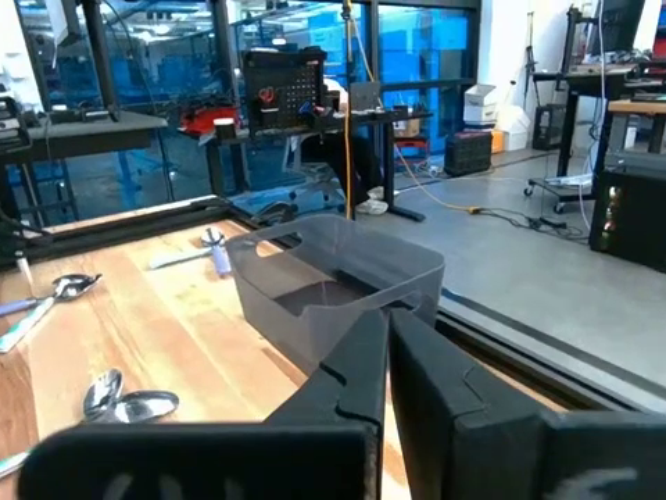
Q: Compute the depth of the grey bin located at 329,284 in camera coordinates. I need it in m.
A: 0.518m
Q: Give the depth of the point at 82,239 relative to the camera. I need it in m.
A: 0.707m
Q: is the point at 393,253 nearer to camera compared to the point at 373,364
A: no
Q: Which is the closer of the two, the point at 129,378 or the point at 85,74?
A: the point at 129,378
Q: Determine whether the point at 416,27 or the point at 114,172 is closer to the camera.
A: the point at 114,172
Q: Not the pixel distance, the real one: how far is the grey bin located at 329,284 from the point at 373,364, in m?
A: 0.444m
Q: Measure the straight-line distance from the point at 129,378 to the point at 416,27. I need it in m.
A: 5.200m
